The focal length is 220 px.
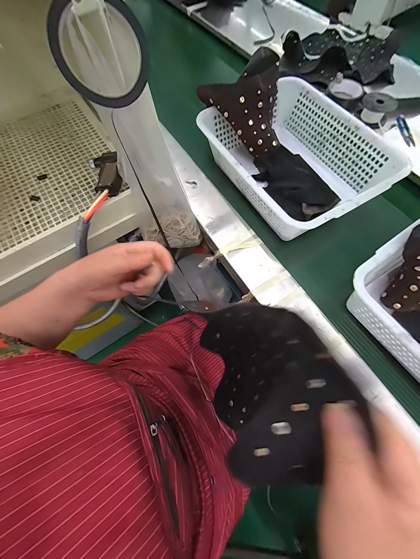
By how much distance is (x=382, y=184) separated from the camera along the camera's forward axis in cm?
40.8

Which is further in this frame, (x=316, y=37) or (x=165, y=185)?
(x=316, y=37)

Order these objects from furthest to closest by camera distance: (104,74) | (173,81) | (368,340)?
(173,81) → (368,340) → (104,74)

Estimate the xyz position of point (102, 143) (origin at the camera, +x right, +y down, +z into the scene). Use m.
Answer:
(-0.275, -0.349, 0.557)

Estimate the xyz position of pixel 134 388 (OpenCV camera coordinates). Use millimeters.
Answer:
(-89, 130, 259)

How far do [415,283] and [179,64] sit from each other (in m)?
1.350

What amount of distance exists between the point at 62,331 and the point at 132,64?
37.1cm

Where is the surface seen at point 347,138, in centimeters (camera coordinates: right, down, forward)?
(31.9, -32.7, 50.6)

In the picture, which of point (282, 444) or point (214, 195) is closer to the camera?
point (282, 444)

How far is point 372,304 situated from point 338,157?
40.8cm

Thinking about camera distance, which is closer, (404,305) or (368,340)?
(404,305)

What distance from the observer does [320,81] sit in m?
0.659

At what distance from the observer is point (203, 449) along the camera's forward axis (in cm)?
33.1

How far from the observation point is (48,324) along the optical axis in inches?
11.25

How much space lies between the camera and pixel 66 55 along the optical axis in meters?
0.262

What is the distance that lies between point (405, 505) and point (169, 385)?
0.333 metres

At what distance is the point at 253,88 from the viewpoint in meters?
0.469

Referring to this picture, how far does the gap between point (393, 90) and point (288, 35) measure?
358 millimetres

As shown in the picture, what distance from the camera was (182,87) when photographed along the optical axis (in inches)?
40.74

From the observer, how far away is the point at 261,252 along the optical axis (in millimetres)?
451

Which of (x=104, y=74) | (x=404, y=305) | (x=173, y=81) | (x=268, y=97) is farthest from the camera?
(x=173, y=81)

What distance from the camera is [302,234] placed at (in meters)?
0.492

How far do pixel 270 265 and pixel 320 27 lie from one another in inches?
37.06
